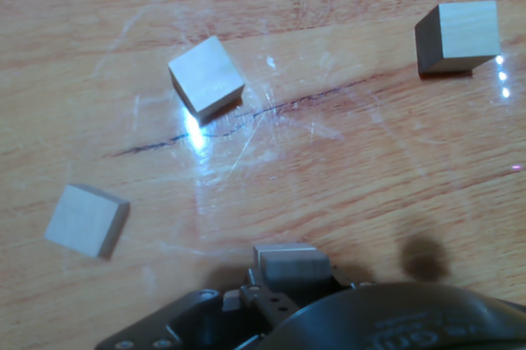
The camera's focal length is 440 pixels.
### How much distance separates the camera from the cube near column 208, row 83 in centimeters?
The camera is 23 centimetres from the cube near column 208, row 83.

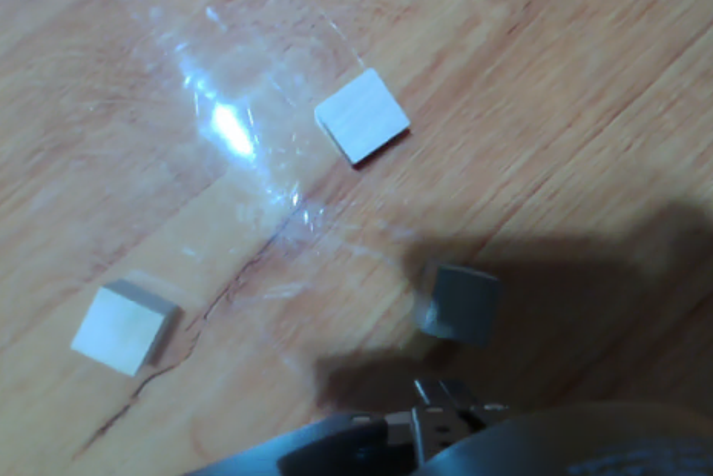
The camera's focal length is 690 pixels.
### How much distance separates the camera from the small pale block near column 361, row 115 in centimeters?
The camera is 29 centimetres from the small pale block near column 361, row 115.

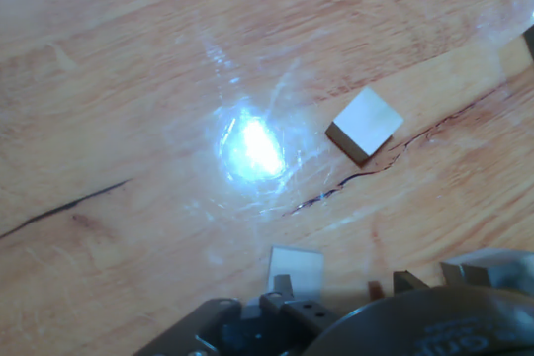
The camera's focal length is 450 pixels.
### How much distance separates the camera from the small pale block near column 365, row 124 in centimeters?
The camera is 26 centimetres from the small pale block near column 365, row 124.

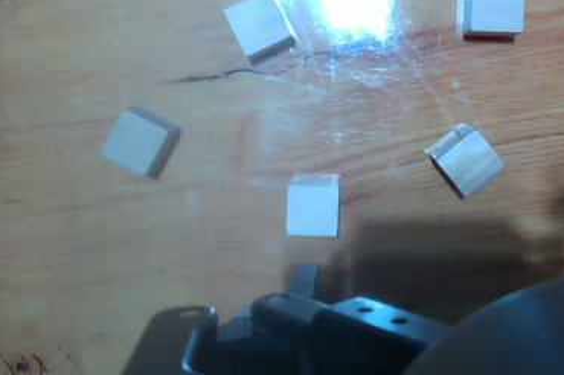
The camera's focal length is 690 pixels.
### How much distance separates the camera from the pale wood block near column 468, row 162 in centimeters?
The camera is 40 centimetres from the pale wood block near column 468, row 162.

